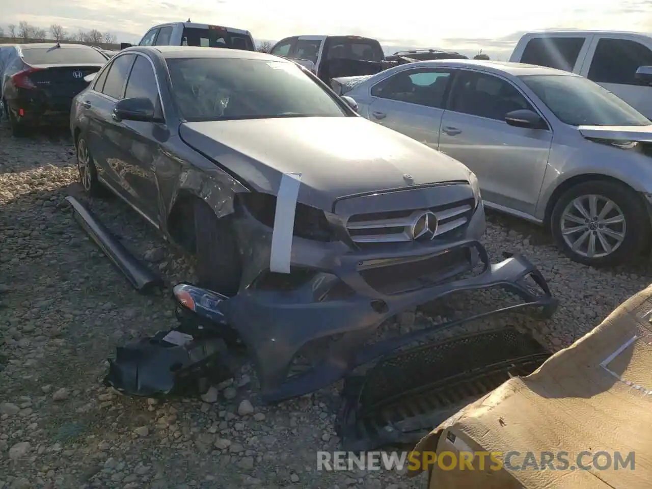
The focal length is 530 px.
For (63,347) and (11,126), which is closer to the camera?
(63,347)

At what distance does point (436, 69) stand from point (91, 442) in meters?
4.97

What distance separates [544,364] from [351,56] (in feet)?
32.5

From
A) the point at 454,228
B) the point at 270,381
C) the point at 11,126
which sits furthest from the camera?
the point at 11,126

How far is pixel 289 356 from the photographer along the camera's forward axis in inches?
98.9

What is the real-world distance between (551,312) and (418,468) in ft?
5.92

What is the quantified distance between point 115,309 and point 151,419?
120 cm

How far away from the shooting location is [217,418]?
2.67 meters

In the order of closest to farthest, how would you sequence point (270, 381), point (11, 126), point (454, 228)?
point (270, 381), point (454, 228), point (11, 126)

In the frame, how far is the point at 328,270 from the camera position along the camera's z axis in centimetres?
263

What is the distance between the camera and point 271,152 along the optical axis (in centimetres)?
308

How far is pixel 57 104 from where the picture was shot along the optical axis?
312 inches

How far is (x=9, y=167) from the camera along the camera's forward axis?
22.2ft

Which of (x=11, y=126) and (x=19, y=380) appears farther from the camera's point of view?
(x=11, y=126)

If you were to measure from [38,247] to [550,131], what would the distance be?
4552 millimetres

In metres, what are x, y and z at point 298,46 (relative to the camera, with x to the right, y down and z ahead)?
(-0.57, -4.12, 11.02)

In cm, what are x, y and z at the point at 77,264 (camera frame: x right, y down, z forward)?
(-198, 16, 420)

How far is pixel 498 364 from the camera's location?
9.44ft

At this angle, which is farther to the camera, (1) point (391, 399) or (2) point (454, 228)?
(2) point (454, 228)

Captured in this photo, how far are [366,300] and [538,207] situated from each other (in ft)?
9.53

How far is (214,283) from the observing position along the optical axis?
3.08 meters

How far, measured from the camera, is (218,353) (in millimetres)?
2785

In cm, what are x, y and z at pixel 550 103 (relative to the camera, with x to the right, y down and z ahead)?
(208, -131, 489)
